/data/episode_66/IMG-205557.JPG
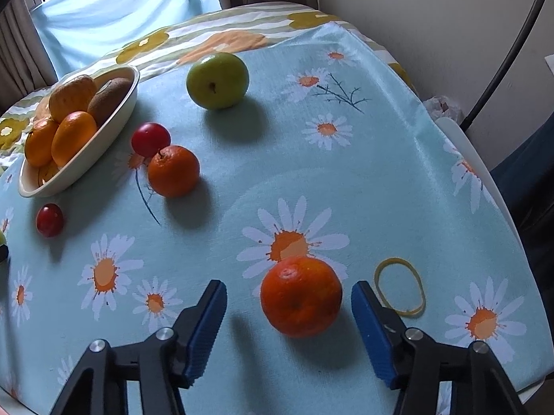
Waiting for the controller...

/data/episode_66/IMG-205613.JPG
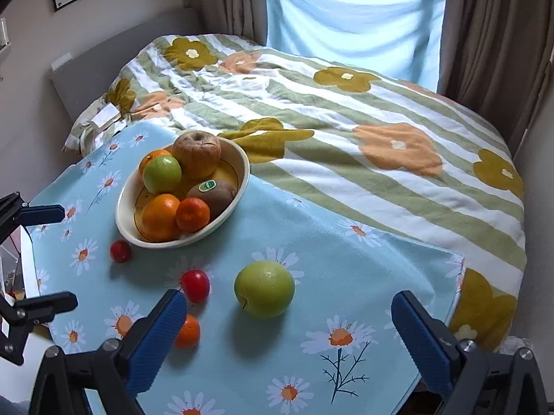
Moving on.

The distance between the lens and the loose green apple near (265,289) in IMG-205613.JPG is 20.2 centimetres.
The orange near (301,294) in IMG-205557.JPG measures 3.7 centimetres across.
